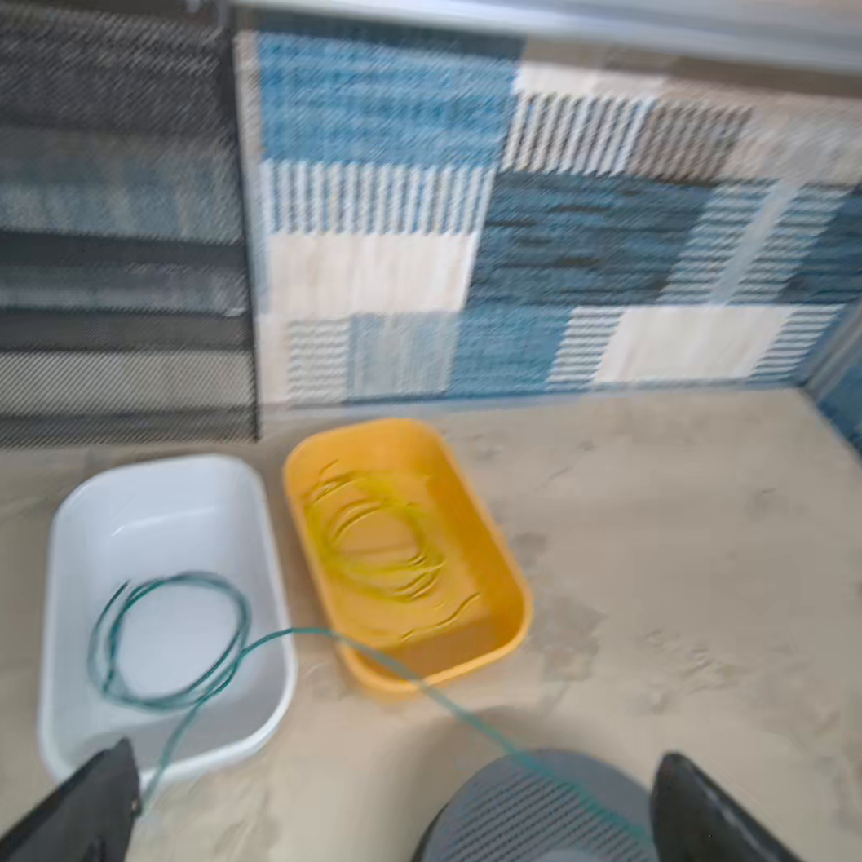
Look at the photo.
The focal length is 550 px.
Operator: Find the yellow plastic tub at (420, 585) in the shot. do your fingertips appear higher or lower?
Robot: Lower.
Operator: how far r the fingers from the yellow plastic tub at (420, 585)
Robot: 42.4 cm.
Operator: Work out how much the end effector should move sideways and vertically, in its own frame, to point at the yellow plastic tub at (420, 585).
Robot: Right: 3.1 cm; down: 23.1 cm.
